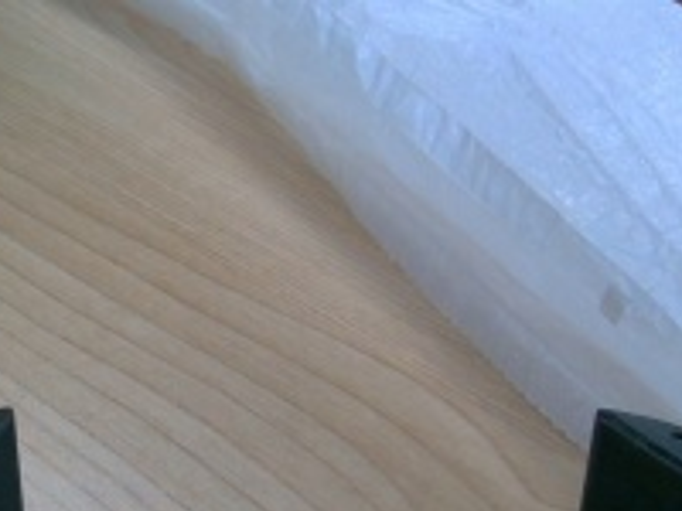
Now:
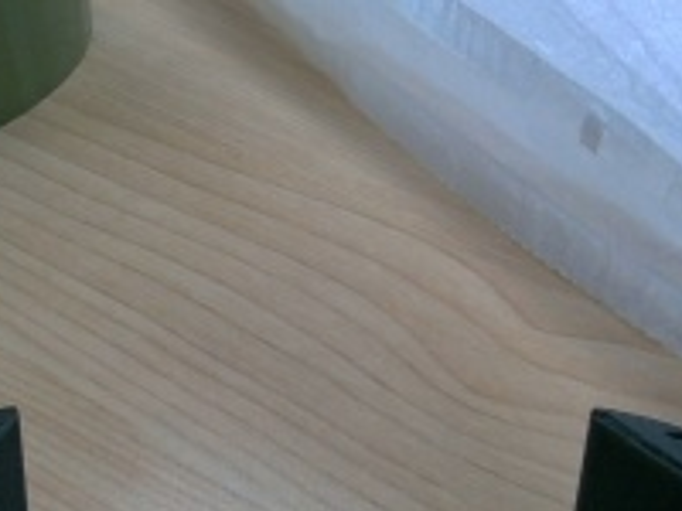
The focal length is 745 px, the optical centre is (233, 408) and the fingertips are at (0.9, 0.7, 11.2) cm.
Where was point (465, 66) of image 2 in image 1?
[480, 208]
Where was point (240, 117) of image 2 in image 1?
[237, 225]
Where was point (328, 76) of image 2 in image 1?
[332, 185]
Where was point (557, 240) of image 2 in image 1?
[563, 397]
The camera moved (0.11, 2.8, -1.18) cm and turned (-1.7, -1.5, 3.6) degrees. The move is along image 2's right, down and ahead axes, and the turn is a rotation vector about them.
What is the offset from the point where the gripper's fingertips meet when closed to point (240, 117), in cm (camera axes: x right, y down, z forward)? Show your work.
In image 1: (237, 225)
Lens distortion: small
Corrected for the turn = (237, 225) rotated by (1.7, 1.5, -3.6) degrees = (244, 201)
Parallax in y = 201 - 117 = 84 px
Pixels from centre = 201 - 408 = -207 px
Depth = (focal length * move down - pixels from centre * move ahead) / parallax = (745 * 2.8 - (-207) * (-1.18)) / 84 = (2086 - 244.26) / 84 = 1841.74 / 84 = 21.9 cm
Right of the camera = (x - centre x) * depth / focal length = (240 - 233) * 21.9 / 745 = 0.2 cm
Down from the camera = (y - centre y) * depth / focal length = (117 - 408) * 21.9 / 745 = -8.6 cm
Offset = (right, down, depth) - fingertips = (0.2, -8.6, 21.9) - (0.9, 0.7, 11.2) = (-0.7, -9.3, 10.7) cm
Between the fingers? no
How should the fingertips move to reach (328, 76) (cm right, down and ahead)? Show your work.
In image 1: (332, 185)
Lens distortion: small
Corrected for the turn = (332, 185) rotated by (1.7, 1.5, -3.6) degrees = (338, 153)
Parallax in y = 153 - 76 = 77 px
Pixels from centre = 153 - 408 = -255 px
Depth = (focal length * move down - pixels from centre * move ahead) / parallax = (745 * 2.8 - (-255) * (-1.18)) / 77 = (2086 - 300.9) / 77 = 1785.1 / 77 = 23.2 cm
Right of the camera = (x - centre x) * depth / focal length = (328 - 233) * 23.2 / 745 = 3.0 cm
Down from the camera = (y - centre y) * depth / focal length = (76 - 408) * 23.2 / 745 = -10.3 cm
Offset = (right, down, depth) - fingertips = (3.0, -10.3, 23.2) - (0.9, 0.7, 11.2) = (2.1, -11.0, 12.0) cm
Between the fingers? no
